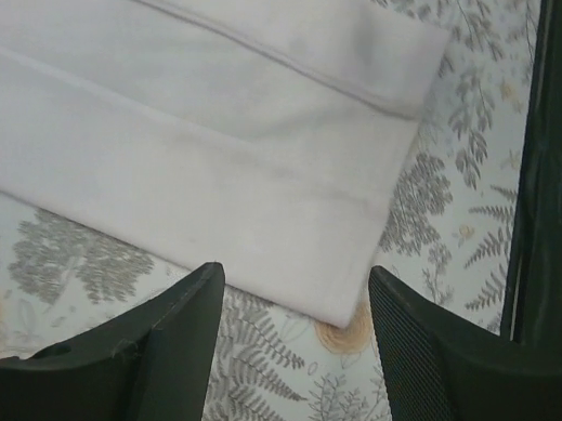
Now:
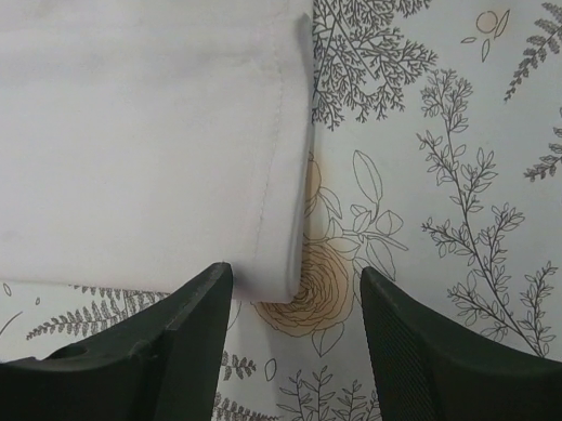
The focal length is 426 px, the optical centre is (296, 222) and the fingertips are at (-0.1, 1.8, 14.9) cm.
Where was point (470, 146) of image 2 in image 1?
[444, 283]
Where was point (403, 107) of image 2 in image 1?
[419, 254]
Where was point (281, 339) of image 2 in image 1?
[323, 352]
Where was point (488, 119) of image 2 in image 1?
[455, 273]
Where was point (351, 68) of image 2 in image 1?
[401, 227]
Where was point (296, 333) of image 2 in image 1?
[333, 351]
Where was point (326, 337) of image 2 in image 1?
[349, 358]
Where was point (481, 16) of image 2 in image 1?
[462, 227]
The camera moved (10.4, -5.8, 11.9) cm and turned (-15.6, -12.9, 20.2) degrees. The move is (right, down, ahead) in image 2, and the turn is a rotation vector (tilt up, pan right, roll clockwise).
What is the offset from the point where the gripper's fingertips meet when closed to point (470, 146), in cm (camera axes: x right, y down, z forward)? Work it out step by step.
Match in image 1: (444, 283)
Lens distortion: small
Without the rotation = (444, 283) rotated by (15.6, 12.9, -20.2) degrees = (557, 87)
Parallax in x = 557 − 470 = 87 px
Pixels from centre = 557 − 296 = 261 px
Depth = (focal length × move right − pixels from centre × move ahead) / parallax = (426 × 10.4 − 261 × 11.9) / 87 = (4430.4 − 3105.9) / 87 = 1324.5 / 87 = 15.2 cm
Right of the camera = (x − centre x) × depth / focal length = (470 − 296) × 15.2 / 426 = 6.2 cm
Down from the camera = (y − centre y) × depth / focal length = (146 − 222) × 15.2 / 426 = -2.7 cm
Offset = (right, down, depth) − fingertips = (6.2, -2.7, 15.2) − (-0.1, 1.8, 14.9) = (6.3, -4.5, 0.3) cm
Between the fingers? no
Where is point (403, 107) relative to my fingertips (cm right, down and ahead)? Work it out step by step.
Match in image 1: (419, 254)
Lens distortion: small
Without the rotation = (419, 254) rotated by (15.6, 12.9, -20.2) degrees = (519, 66)
Parallax in x = 519 − 403 = 116 px
Pixels from centre = 519 − 296 = 223 px
Depth = (focal length × move right − pixels from centre × move ahead) / parallax = (426 × 10.4 − 223 × 11.9) / 116 = (4430.4 − 2653.7) / 116 = 1776.7 / 116 = 15.3 cm
Right of the camera = (x − centre x) × depth / focal length = (403 − 296) × 15.3 / 426 = 3.8 cm
Down from the camera = (y − centre y) × depth / focal length = (107 − 222) × 15.3 / 426 = -4.1 cm
Offset = (right, down, depth) − fingertips = (3.8, -4.1, 15.3) − (-0.1, 1.8, 14.9) = (3.9, -5.9, 0.4) cm
Between the fingers? no
